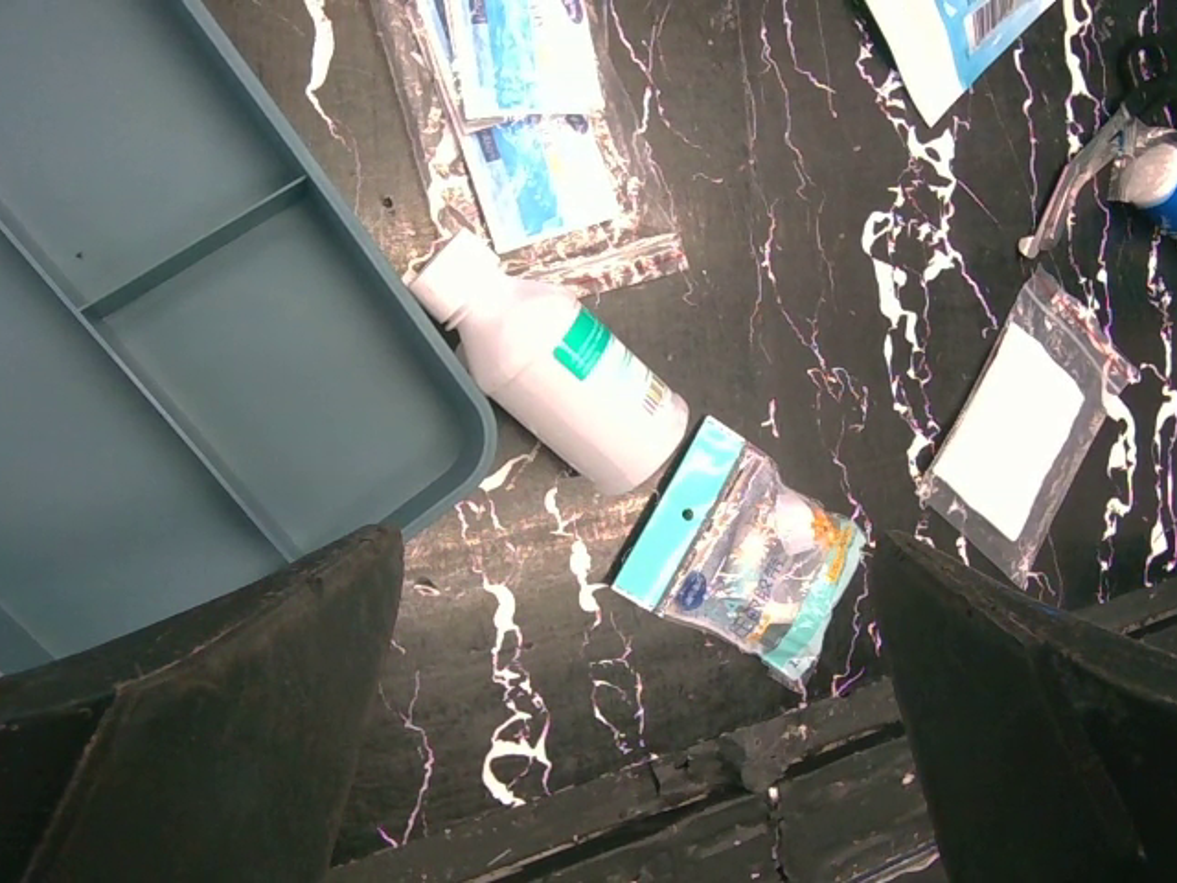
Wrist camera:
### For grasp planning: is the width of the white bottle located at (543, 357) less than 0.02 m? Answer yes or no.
no

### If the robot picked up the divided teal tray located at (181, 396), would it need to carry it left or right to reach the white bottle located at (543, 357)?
right

